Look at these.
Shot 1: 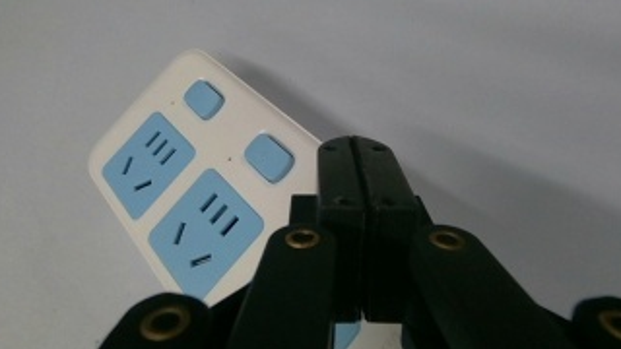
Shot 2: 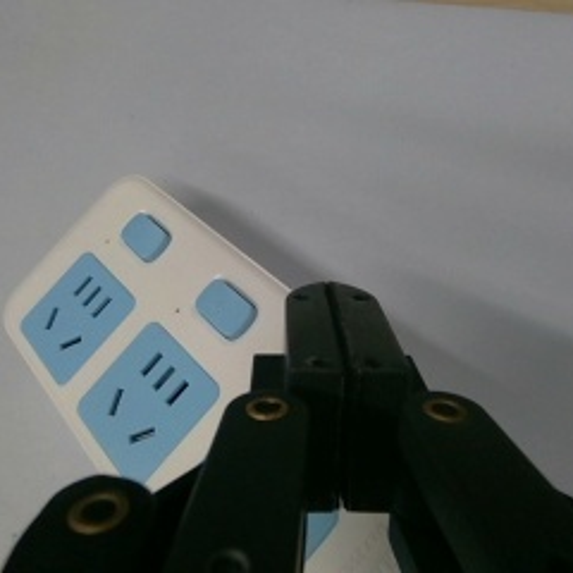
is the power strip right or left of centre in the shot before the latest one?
left
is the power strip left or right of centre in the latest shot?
left
